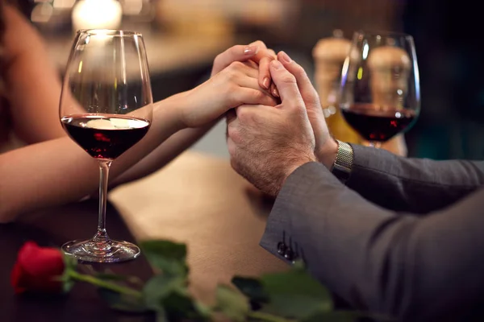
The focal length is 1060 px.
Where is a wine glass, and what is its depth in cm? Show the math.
Location: (106, 117)
Opposite edges: (101, 261), (109, 30)
Size in pixels = √((109 - 101)² + (261 - 30)²) = 231 px
Real size ≈ 22.1 cm
Distance from the camera = focal length × real size / size in pixels = 1060 × 22.1 / 231 = 101.4 cm
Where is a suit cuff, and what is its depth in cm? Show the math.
Location: (291, 210)
Opposite edges: (273, 253), (315, 162)
Size in pixels = √((315 - 273)² + (253 - 162)²) = 100 px
Real size ≈ 9.2 cm
Distance from the camera = focal length × real size / size in pixels = 1060 × 9.2 / 100 = 97.5 cm
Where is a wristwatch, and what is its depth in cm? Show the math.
Location: (343, 162)
Opposite edges: (341, 181), (344, 142)
Size in pixels = √((344 - 341)² + (181 - 142)²) = 39 px
Real size ≈ 4.4 cm
Distance from the camera = focal length × real size / size in pixels = 1060 × 4.4 / 39 = 119.6 cm
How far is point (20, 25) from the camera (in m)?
1.56
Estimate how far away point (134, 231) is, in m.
1.10
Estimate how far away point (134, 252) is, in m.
1.02
